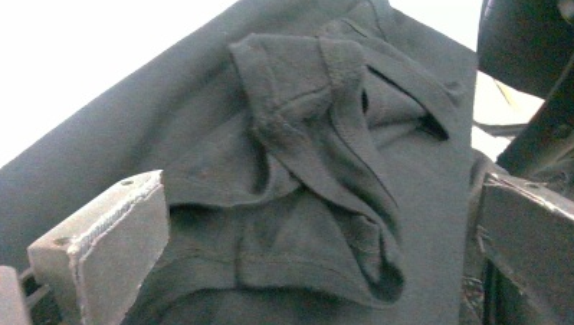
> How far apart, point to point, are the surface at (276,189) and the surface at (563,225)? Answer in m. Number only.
0.092
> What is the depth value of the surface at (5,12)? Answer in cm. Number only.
18.6
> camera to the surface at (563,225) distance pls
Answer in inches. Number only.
2.5
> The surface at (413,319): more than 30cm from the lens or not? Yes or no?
No
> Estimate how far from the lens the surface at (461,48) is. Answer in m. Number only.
0.304
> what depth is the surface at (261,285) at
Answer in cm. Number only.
13.2
